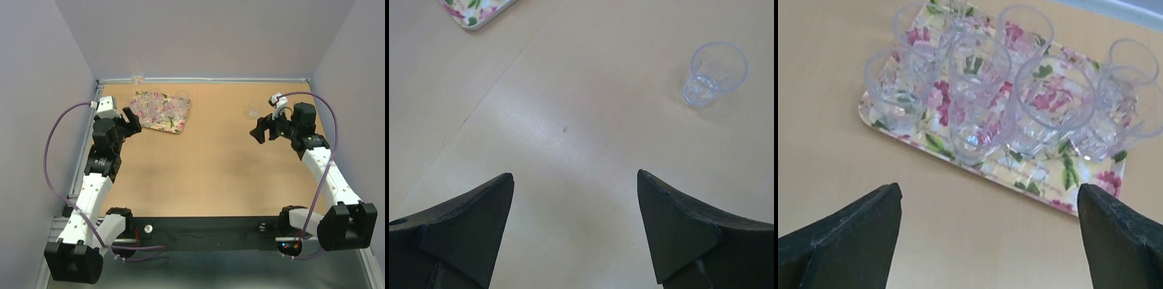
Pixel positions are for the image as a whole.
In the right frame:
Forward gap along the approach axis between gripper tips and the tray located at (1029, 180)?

~15.8cm

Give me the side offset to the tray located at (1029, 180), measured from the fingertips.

right: 3.3cm

